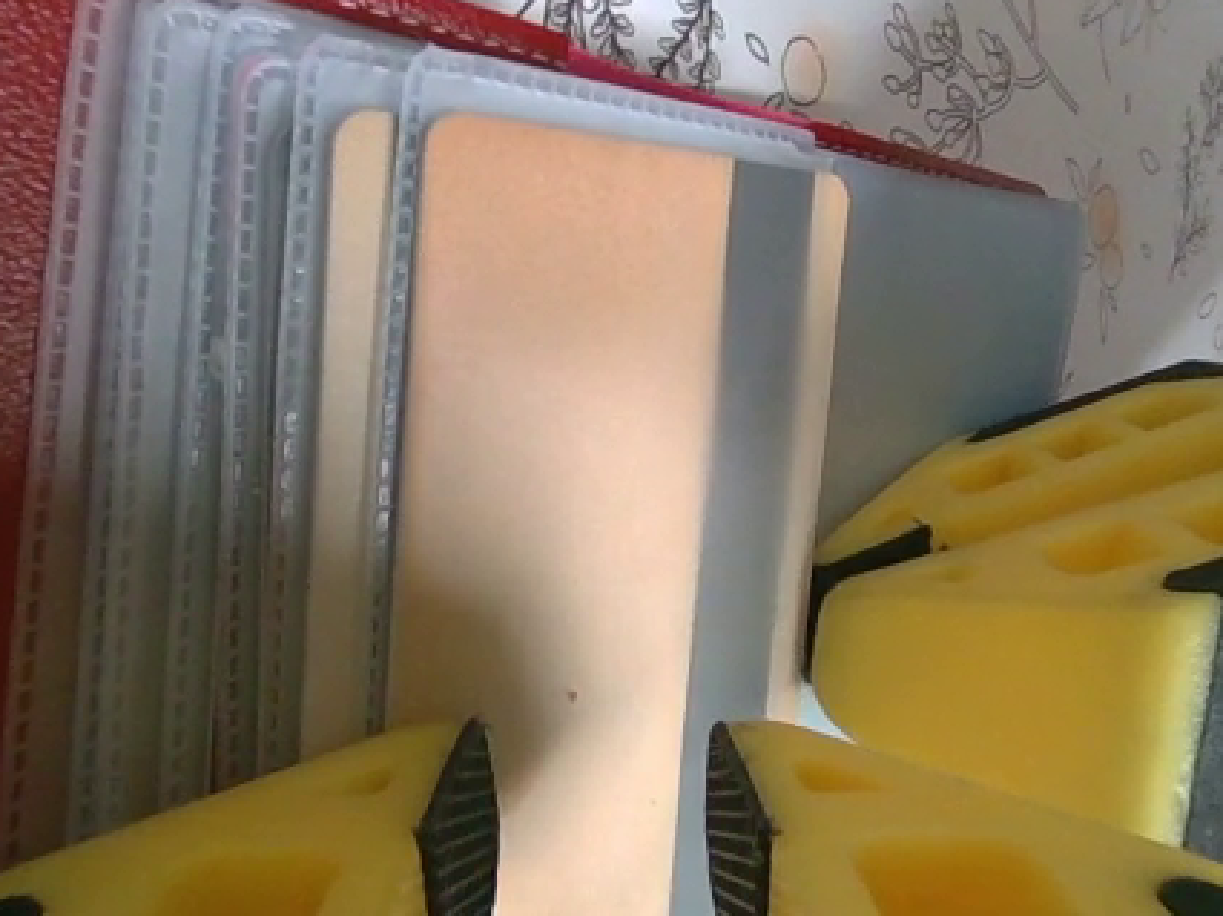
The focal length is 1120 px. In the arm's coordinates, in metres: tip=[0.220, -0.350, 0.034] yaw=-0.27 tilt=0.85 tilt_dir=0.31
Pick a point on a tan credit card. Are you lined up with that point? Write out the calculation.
Tan credit card: pixel (552, 475)
Where the gripper would land if lowered vertically: (527, 742)
Gap right in the picture ≈ 0.002 m
Gap up in the picture ≈ 0.023 m
Picture right, in the arm's axes = (cos(yaw), sin(yaw)) = (cos(-0.27), sin(-0.27)) = (0.964, -0.267)
Picture up, in the arm's axes = (-sin(yaw), cos(yaw)) = (0.267, 0.964)
Move = gap right × picture right + gap up × picture up = 0.002 × (0.964, -0.267) + 0.023 × (0.267, 0.964) = (0.008, 0.022) m
Goal = tip + move = (0.220, -0.350) + (0.008, 0.022) = (0.228, -0.328) m
Distance to move = √(0.008² + 0.022²) = 0.023 m
Lined up (within 0.02 m)? 0.023 ≥ 0.02, so no
